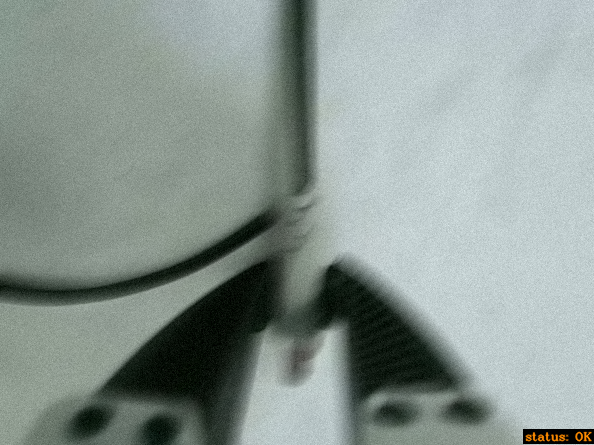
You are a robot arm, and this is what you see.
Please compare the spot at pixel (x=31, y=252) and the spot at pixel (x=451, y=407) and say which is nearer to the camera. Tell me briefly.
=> The spot at pixel (x=451, y=407), by the look of it.
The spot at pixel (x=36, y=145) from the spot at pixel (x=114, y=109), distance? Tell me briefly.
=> Looks like 2.3 centimetres.
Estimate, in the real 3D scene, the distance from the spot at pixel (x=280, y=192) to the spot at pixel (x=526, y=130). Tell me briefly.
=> approx 7.0 centimetres
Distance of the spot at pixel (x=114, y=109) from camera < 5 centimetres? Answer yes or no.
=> no
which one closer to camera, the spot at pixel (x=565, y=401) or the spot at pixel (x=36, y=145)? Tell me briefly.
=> The spot at pixel (x=36, y=145), I think.
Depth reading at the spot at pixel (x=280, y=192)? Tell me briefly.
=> Looks like 12.0 centimetres.
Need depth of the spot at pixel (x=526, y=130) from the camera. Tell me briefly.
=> Depth: 12.0 centimetres.
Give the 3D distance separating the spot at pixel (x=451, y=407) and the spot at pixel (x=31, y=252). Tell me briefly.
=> 11.3 centimetres or so.
